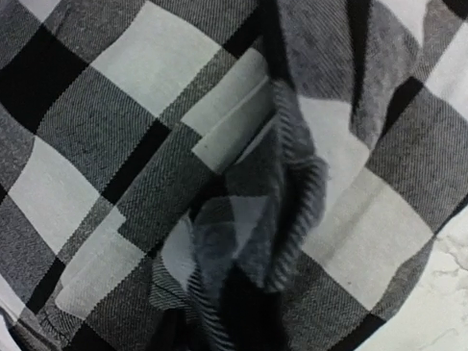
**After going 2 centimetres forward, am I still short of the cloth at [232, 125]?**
Yes

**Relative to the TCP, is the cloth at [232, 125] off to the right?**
Yes

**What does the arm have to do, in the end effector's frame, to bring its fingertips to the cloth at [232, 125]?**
1.0 centimetres to the right; 4.4 centimetres up; 5.1 centimetres forward

